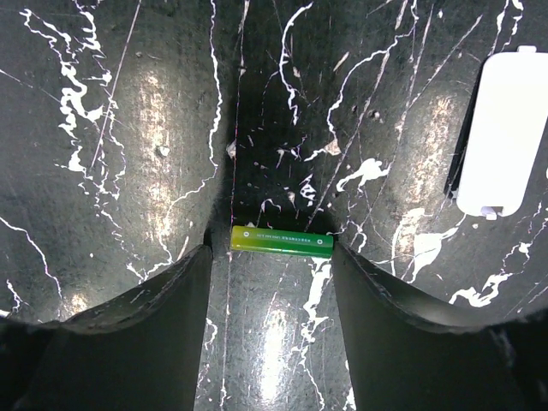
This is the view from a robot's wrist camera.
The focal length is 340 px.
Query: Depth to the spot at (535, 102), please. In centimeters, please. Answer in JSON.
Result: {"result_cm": 12.2}
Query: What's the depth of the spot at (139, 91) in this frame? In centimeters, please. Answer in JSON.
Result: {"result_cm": 12.3}
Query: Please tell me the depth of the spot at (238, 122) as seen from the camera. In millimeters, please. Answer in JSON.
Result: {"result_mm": 128}
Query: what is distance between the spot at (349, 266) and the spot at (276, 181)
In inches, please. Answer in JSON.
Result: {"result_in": 1.8}
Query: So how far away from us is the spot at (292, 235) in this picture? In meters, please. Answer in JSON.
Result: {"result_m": 0.144}
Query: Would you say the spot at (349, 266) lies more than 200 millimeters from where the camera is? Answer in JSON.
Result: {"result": false}
